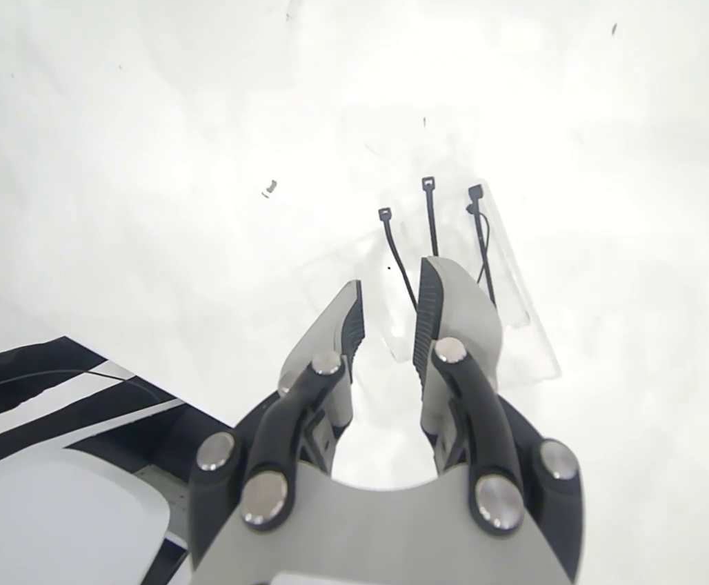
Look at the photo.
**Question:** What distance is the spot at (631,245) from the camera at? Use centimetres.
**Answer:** Close to 13.0 cm.

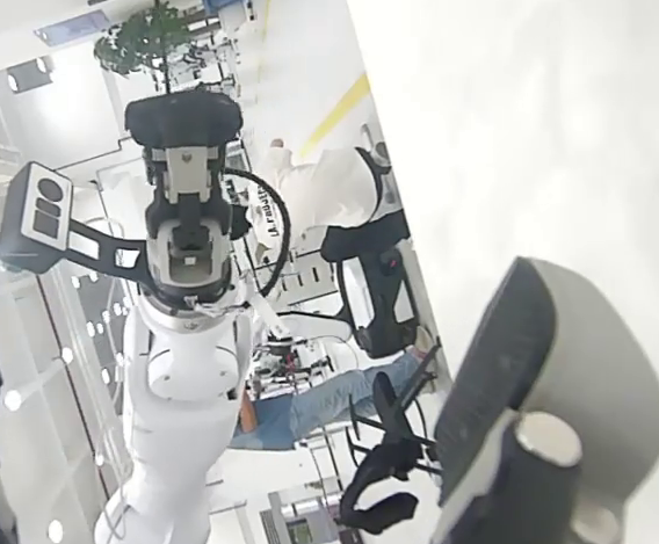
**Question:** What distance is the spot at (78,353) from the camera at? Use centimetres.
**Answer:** Close to 615.4 cm.

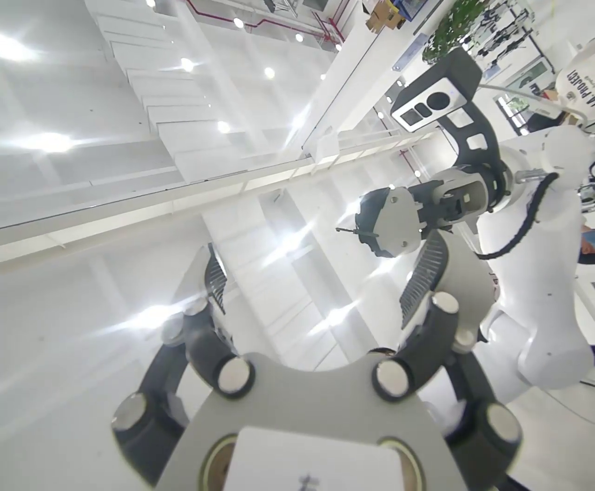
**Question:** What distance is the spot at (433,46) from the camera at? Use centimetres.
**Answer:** Close to 419.0 cm.

